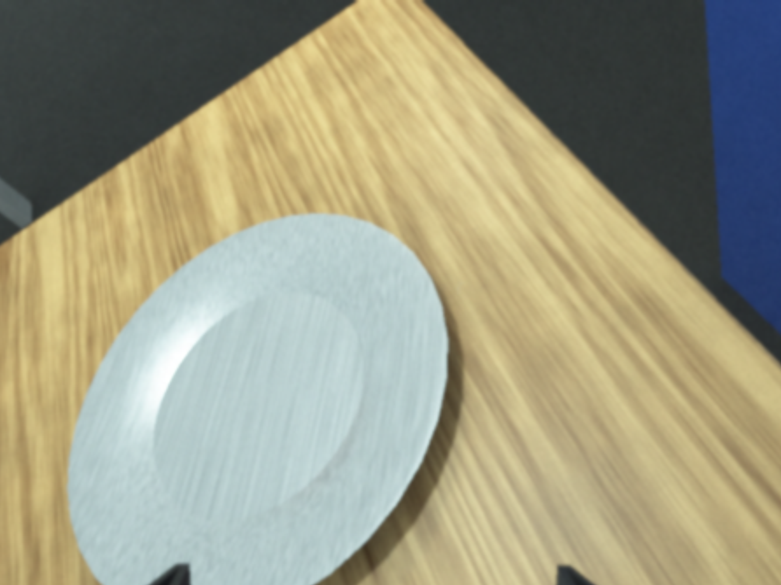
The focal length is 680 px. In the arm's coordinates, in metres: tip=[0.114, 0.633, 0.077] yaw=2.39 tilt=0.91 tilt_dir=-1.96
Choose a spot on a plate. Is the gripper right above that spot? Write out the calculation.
Plate: at (260, 414)
Going straight down, the gripper lands: below the image
Error right in the image ~ -0.134 m
Error up in the image ~ 0.129 m
Image right, in the arm's axes = (cos(yaw), sin(yaw)) = (cos(2.39), sin(2.39)) = (-0.731, 0.683)
Image up, in the arm's axes = (-sin(yaw), cos(yaw)) = (-0.683, -0.731)
Move = error right * image right + error up * image up = -0.134 * (-0.731, 0.683) + 0.129 * (-0.683, -0.731) = (0.010, -0.186) m
Goal = tip + move = (0.114, 0.633) + (0.010, -0.186) = (0.124, 0.447) m
Length of the move = sqrt(0.010**2 + (-0.186)**2) = 0.186 m
Lined up (within 0.02 m)? 0.186 >= 0.02, so no
